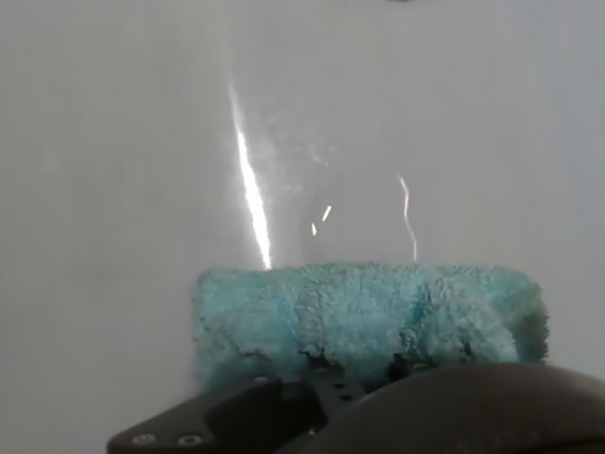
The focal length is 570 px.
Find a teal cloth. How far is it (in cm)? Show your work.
Pixel: (354, 314)
Edge pixels: (196, 324), (546, 322)
Size in pixels = √((546 − 196)² + (324 − 322)²) = 350 px
Physical size ≈ 10.2 cm
Depth = focal length × physical size ÷ size in pixels = 570 × 10.2 ÷ 350 = 16.6 cm
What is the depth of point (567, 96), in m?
0.238
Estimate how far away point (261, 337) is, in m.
0.159
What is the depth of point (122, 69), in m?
0.239
